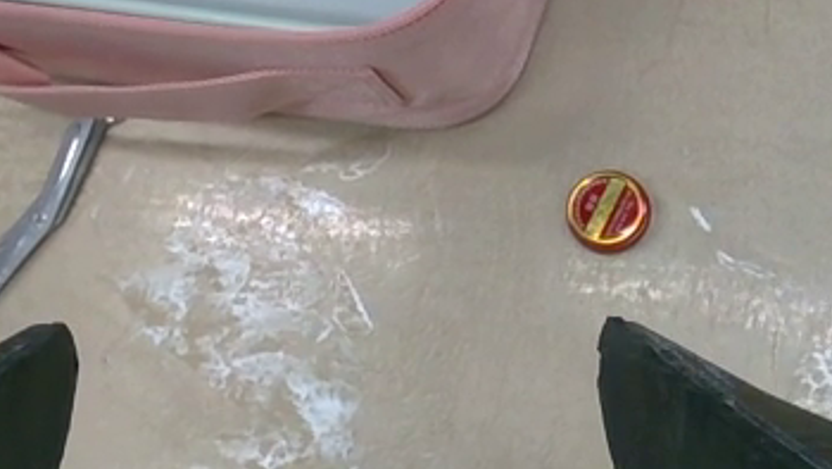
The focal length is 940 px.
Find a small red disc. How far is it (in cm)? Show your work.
Location: (609, 210)
Endpoints: (566, 211), (650, 211)
Size in the image = 650 - 566 = 84 px
Actual size ≈ 2.5 cm
Depth = focal length * actual size / size in the image = 940 * 2.5 / 84 = 28.0 cm
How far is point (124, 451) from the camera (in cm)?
34.1
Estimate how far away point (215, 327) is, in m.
0.338
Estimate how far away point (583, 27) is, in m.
0.313
